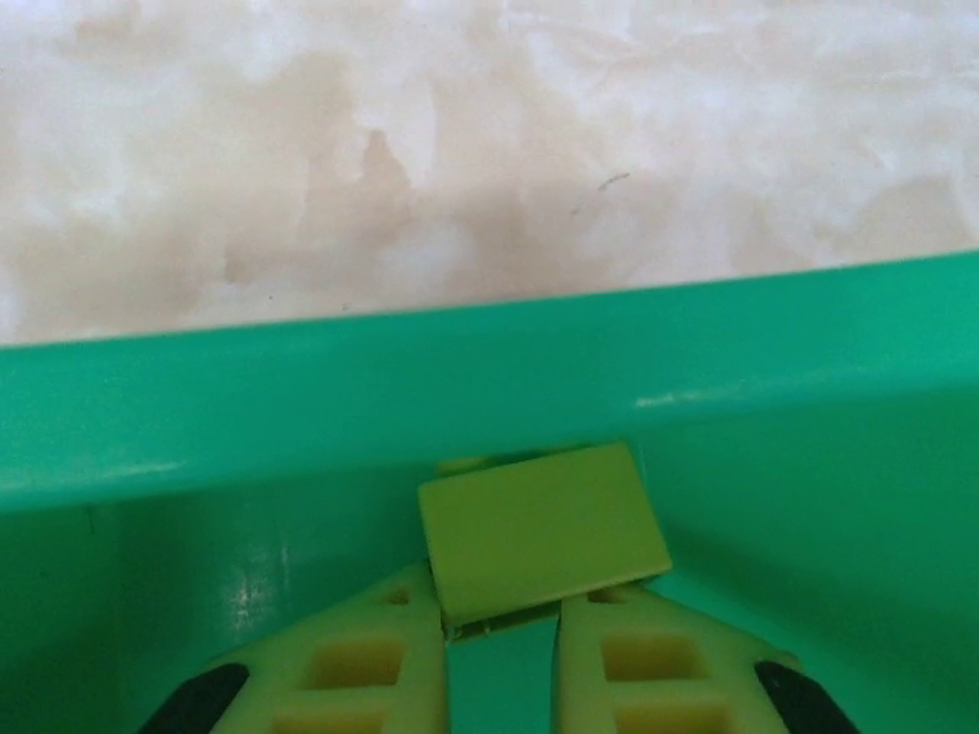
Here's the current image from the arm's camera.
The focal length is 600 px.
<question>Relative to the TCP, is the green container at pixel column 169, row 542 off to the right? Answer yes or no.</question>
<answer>No.</answer>
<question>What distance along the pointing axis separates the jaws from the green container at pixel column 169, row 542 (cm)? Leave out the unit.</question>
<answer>1.3</answer>
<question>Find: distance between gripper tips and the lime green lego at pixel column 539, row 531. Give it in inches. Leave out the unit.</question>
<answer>0.7</answer>
